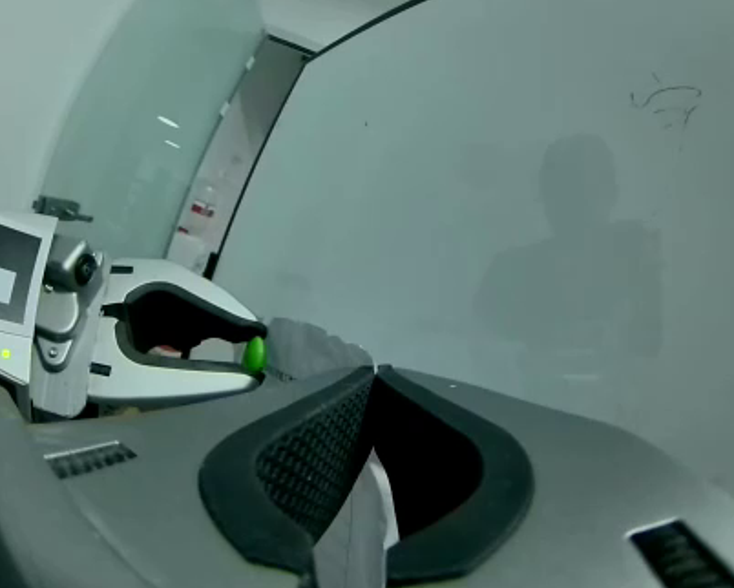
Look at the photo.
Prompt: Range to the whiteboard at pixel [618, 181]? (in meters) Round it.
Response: ~0.12 m.

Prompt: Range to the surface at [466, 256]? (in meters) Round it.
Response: ~0.20 m.

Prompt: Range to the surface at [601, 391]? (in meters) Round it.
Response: ~0.13 m.

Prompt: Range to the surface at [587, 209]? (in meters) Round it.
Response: ~0.14 m.

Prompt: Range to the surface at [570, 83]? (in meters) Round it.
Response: ~0.14 m.

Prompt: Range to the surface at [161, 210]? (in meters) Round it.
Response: ~1.25 m.

